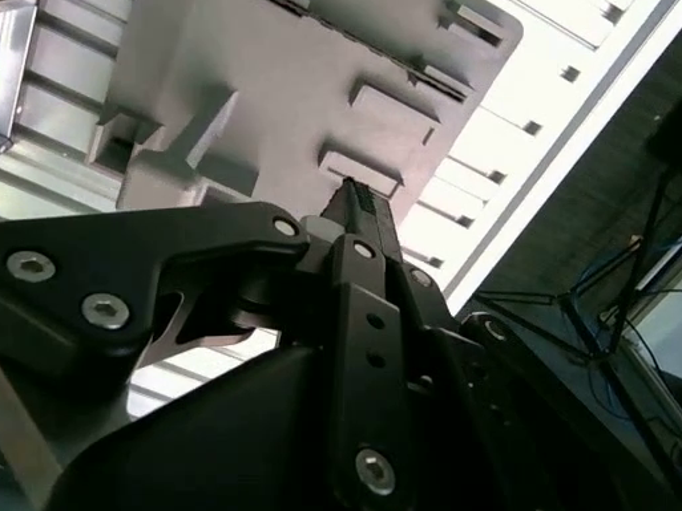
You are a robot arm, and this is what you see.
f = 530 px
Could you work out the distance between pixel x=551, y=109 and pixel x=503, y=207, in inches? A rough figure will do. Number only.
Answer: 3
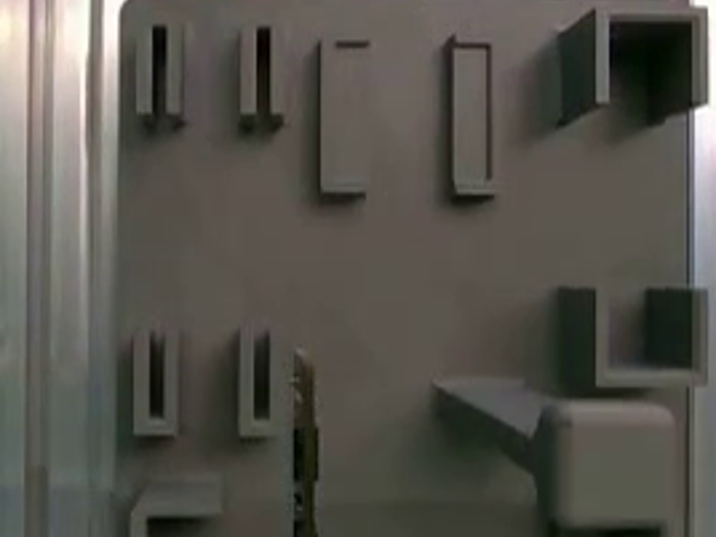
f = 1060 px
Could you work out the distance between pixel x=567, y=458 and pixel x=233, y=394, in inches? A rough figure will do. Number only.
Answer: 6
